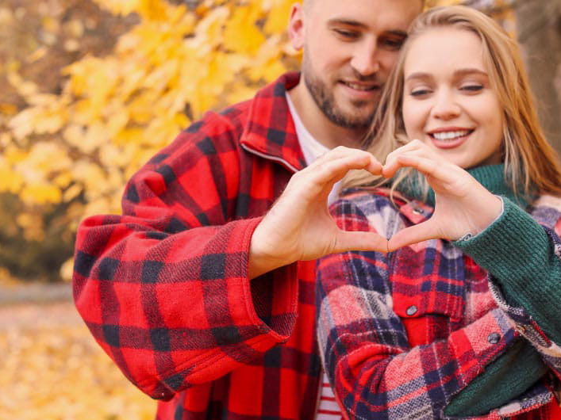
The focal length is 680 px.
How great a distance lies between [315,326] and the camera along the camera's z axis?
6.07 feet

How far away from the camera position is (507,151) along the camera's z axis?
5.89 feet

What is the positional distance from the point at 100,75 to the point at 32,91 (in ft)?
3.06

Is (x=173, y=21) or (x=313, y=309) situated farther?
(x=173, y=21)

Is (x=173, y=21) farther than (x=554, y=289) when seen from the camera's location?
Yes

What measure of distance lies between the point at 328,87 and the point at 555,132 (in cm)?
184

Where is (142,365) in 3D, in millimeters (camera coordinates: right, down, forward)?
(-293, 331, 1460)

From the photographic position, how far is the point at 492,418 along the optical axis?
1.41 m

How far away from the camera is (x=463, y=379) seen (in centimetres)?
141

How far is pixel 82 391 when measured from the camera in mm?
6537

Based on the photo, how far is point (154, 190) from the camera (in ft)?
5.86

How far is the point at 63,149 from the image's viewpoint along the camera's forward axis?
148 inches

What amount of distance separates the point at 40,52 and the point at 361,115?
84.0 inches

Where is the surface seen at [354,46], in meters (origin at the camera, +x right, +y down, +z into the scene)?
(0.23, -0.51, 2.13)

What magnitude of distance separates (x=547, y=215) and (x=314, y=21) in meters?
1.01

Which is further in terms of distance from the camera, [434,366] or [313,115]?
[313,115]

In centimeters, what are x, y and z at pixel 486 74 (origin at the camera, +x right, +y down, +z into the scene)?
(53, -35, 175)

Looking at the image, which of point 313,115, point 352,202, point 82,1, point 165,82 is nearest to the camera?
point 352,202

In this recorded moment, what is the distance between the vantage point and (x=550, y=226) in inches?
65.6

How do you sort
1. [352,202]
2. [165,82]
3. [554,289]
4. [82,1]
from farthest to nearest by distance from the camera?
[82,1], [165,82], [352,202], [554,289]

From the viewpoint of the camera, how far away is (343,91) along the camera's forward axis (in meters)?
2.15

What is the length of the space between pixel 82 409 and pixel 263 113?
3.55 m

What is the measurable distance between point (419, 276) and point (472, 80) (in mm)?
538
